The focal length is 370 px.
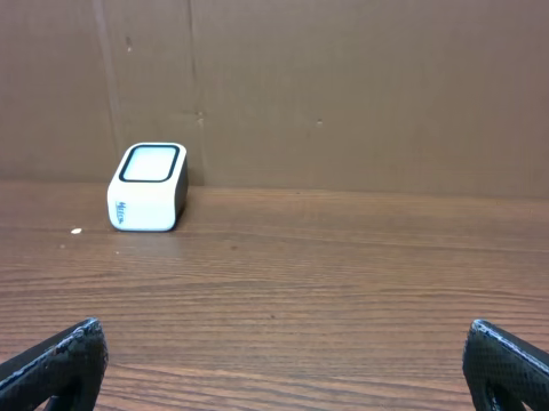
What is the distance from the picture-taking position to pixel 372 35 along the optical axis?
531 mm

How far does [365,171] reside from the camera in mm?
621

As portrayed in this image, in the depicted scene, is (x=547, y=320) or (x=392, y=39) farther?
(x=392, y=39)

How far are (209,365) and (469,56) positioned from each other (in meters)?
0.535

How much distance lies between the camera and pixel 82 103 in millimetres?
613

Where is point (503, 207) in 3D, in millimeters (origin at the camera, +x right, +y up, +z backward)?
(366, -3, -580)

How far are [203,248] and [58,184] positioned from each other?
35.4 centimetres

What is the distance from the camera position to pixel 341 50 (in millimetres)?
544

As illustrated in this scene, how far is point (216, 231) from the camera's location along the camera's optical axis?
510 mm

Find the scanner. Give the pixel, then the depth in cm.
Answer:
(149, 186), 49.2 cm

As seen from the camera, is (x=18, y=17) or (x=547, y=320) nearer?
(x=547, y=320)

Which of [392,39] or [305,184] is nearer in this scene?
[392,39]

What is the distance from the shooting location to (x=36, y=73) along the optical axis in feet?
1.964

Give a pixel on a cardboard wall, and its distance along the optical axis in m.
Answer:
(379, 93), 0.565 m

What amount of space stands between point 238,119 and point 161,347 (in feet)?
1.261

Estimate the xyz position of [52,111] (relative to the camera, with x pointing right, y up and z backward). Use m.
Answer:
(-0.372, 0.158, -0.624)

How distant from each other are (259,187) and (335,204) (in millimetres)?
142

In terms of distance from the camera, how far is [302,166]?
627 mm

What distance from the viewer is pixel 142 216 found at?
19.54 inches
